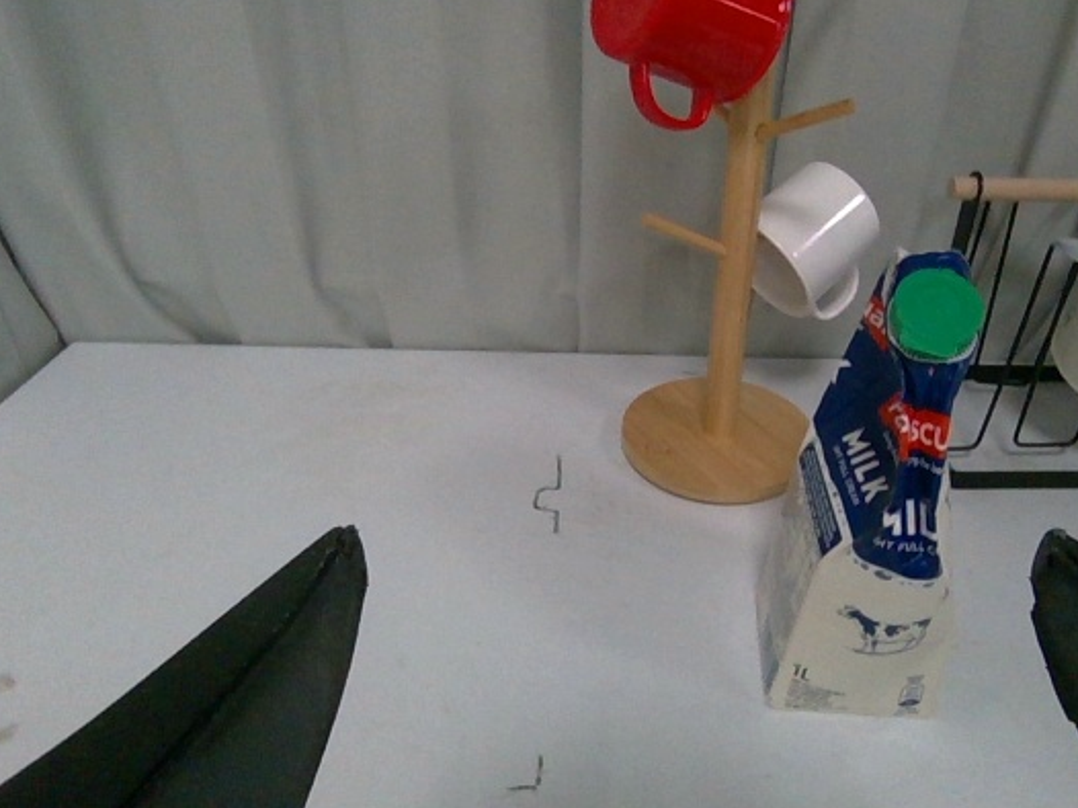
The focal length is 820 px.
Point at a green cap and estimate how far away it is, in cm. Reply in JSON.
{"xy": [933, 314], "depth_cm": 27.6}
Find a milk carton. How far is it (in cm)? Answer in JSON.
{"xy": [851, 601], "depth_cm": 31.6}
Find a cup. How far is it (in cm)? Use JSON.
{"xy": [687, 3], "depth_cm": 34.9}
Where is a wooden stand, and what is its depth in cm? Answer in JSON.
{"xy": [716, 437], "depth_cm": 52.5}
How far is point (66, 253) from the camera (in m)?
0.582
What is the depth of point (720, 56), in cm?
37.0
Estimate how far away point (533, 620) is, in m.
0.417
